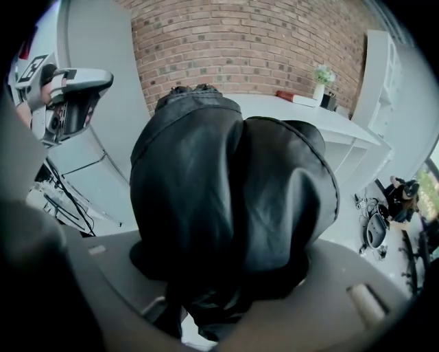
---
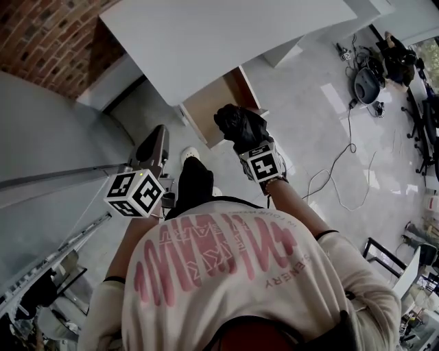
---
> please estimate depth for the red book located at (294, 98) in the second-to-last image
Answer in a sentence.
The camera is separated from the red book located at (294, 98) in the second-to-last image by 43.6 centimeters.
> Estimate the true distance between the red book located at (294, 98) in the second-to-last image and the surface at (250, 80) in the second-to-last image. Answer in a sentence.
The direct distance between the red book located at (294, 98) in the second-to-last image and the surface at (250, 80) in the second-to-last image works out to 33.7 centimeters.
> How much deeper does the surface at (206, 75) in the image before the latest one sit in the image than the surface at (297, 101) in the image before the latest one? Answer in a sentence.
The offset in depth of the surface at (206, 75) in the image before the latest one relative to the surface at (297, 101) in the image before the latest one is 10.1 centimeters.
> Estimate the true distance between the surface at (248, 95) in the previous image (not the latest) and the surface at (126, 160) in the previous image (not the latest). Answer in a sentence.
The Euclidean distance from the surface at (248, 95) in the previous image (not the latest) to the surface at (126, 160) in the previous image (not the latest) measures 82.2 centimeters.
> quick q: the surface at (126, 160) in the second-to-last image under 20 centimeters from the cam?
No
